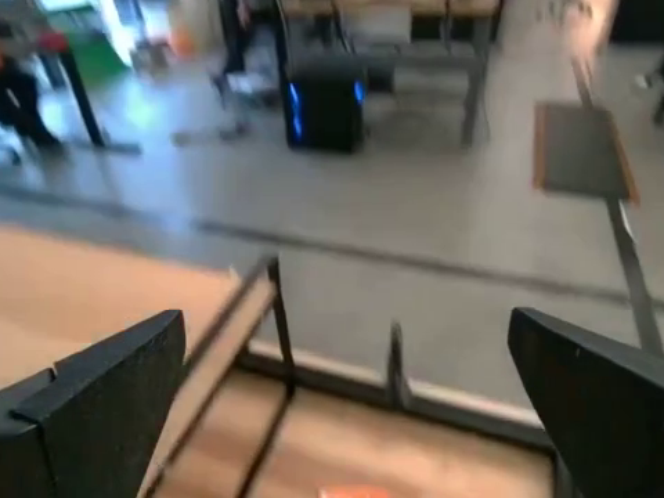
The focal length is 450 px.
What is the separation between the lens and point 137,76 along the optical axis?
433.2 centimetres

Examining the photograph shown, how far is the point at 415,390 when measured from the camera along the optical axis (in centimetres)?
44.2

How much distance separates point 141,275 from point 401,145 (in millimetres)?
2778

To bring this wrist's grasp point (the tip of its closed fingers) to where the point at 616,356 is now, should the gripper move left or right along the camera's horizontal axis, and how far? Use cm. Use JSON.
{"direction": "right", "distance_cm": 4.4}

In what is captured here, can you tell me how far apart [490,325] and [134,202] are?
1.989 metres

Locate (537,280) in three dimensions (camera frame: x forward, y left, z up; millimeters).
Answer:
(1893, -847, -129)

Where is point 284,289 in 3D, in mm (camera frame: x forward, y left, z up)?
(1875, 204, -171)

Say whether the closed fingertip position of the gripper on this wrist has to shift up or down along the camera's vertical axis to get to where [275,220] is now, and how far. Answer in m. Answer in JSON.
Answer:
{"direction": "up", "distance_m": 0.165}

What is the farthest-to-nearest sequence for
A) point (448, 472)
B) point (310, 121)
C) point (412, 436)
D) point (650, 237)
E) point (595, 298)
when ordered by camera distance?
point (310, 121) → point (650, 237) → point (595, 298) → point (412, 436) → point (448, 472)

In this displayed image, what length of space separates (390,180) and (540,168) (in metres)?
0.891

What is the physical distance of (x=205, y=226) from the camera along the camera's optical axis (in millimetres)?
2289

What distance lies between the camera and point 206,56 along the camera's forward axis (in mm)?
4708

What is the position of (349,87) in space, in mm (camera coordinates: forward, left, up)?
(2670, -98, 960)

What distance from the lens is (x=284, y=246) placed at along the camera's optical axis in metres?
2.122

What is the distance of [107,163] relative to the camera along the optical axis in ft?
9.634

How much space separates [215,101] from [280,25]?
3.391 feet

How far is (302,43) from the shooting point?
3.188m

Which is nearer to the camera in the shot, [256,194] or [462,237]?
[462,237]

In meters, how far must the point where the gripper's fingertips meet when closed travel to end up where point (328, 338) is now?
1.578

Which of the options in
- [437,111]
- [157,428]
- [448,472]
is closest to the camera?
[157,428]

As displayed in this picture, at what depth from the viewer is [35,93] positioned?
2.624 m

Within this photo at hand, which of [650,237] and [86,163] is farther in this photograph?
[86,163]

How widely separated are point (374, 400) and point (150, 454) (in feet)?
1.240

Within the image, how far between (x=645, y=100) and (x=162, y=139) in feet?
11.915

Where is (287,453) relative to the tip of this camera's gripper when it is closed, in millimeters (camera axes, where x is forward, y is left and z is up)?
(297, 47, -168)

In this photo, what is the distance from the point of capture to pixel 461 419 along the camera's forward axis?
42.1 centimetres

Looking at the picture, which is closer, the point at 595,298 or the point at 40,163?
the point at 595,298
